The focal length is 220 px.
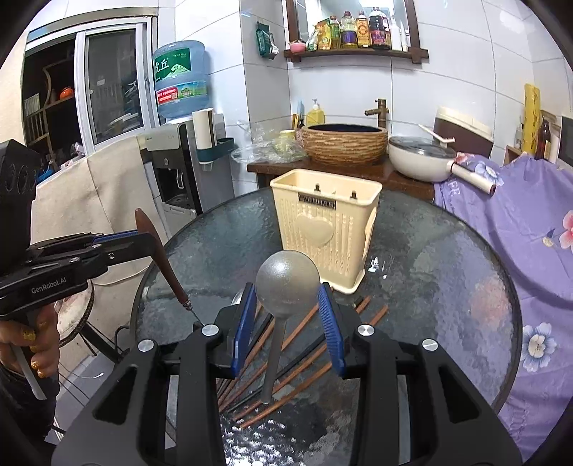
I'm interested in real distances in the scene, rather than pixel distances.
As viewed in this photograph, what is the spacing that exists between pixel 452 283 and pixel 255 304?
0.365 m

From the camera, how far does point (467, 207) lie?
54.5 cm

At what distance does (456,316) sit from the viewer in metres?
0.244

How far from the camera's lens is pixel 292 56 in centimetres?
93.3

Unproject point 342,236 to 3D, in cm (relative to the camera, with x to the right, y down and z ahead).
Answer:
(7.1, 0.7, 27.2)

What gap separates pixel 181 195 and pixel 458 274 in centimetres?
118.0

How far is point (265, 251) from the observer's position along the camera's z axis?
1.408 ft

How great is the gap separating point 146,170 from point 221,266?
0.930m

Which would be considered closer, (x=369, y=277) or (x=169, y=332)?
(x=169, y=332)

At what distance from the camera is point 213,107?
948mm

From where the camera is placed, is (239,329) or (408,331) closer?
(239,329)

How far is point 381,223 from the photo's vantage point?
47.9cm

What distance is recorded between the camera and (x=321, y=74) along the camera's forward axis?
0.978 m

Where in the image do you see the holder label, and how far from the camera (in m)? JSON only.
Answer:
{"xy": [317, 201], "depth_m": 0.269}

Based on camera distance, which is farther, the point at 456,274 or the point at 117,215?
the point at 117,215

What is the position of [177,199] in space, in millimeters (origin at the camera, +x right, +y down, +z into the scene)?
(-581, -170, 1068)

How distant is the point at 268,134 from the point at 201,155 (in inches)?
12.36

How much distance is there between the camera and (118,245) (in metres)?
0.119
